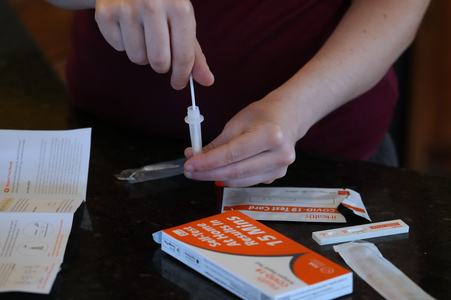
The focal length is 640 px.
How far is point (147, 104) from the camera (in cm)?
70.6
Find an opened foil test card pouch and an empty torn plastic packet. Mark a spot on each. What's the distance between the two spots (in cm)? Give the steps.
Opened foil test card pouch: at (293, 204), depth ≈ 54.7 cm
Empty torn plastic packet: at (153, 171), depth ≈ 61.5 cm
Gap across the image ≈ 12.9 cm
Depth gap = 61.5 - 54.7 = 6.8 cm
Total distance = sqrt(gap across the image^2 + depth gap^2) = sqrt(12.9^2 + 6.8^2) = 14.6 cm
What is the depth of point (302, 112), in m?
0.581
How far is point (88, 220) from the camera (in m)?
0.523
